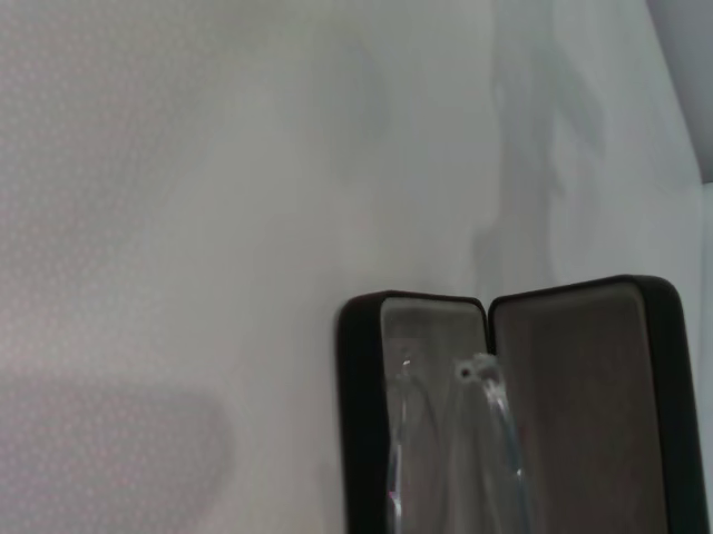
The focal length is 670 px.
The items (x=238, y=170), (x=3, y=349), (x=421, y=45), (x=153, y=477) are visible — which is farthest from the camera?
(x=421, y=45)

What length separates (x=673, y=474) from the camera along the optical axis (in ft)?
0.602

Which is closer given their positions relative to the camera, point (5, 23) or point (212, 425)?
point (5, 23)

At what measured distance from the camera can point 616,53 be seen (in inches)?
20.37

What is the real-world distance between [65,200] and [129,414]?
0.155ft

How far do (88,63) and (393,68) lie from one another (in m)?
0.131

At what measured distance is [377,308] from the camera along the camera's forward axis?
203 millimetres

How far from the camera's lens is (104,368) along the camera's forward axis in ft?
0.470

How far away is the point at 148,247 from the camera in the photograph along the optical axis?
6.13 inches

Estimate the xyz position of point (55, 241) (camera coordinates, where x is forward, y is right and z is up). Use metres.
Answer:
(0.138, -0.062, 0.005)

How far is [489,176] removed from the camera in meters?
0.312

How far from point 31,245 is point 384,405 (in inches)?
4.20

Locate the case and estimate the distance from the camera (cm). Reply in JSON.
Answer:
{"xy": [359, 424], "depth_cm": 20.1}

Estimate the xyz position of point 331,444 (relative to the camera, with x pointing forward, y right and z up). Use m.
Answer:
(0.199, -0.010, -0.052)

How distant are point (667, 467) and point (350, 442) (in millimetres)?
88

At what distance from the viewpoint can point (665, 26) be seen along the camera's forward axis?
64.2 cm

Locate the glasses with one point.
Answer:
(491, 424)

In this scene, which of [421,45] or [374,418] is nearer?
[374,418]

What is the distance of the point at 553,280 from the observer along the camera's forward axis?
14.12 inches
